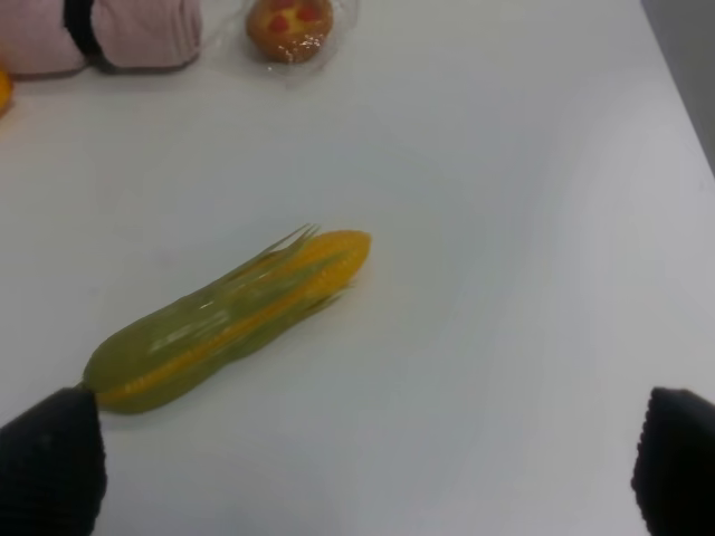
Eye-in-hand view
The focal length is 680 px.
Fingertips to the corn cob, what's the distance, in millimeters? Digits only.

279

